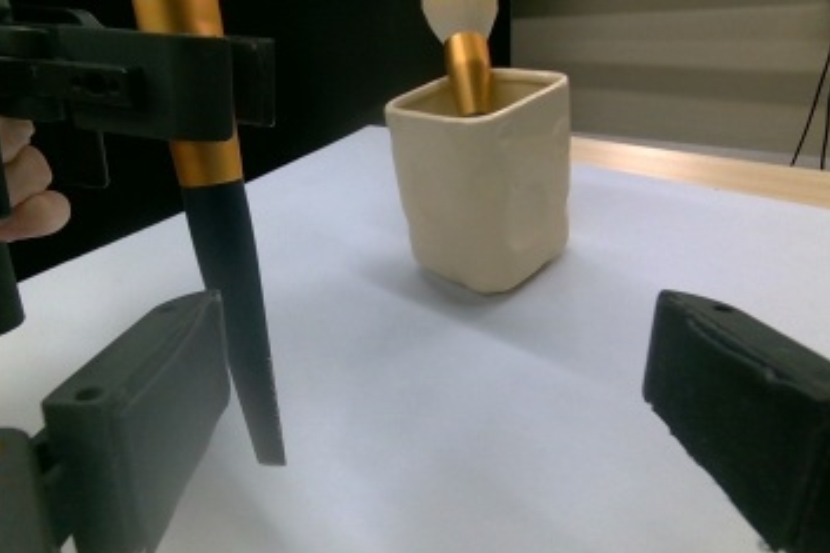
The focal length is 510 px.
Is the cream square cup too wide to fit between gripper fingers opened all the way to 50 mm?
yes

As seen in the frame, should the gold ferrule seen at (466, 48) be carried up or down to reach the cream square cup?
down

